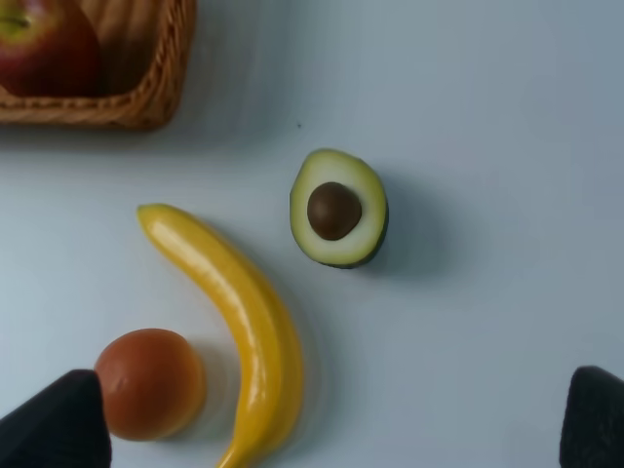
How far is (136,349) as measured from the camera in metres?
0.333

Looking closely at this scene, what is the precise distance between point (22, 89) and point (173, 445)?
0.243 m

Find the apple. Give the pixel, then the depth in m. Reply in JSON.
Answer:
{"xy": [44, 50], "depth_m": 0.378}

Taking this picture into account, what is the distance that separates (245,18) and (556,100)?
23.1 cm

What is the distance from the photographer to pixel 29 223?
1.379 ft

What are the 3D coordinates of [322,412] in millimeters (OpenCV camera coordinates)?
(5, 105, 355)

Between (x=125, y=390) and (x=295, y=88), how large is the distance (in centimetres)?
23.3

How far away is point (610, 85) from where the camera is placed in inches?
15.56

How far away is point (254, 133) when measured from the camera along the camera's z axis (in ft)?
1.375

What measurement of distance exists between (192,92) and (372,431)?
0.266 m

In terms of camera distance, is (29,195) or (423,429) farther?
(29,195)

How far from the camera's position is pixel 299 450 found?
1.147ft

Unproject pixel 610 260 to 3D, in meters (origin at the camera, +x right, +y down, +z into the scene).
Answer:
(0.178, 0.015, 0.361)

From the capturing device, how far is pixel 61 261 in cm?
40.8

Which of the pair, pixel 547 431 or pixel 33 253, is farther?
pixel 33 253

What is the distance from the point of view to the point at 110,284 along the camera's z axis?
0.398m

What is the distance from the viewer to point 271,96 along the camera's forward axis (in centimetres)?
42.7
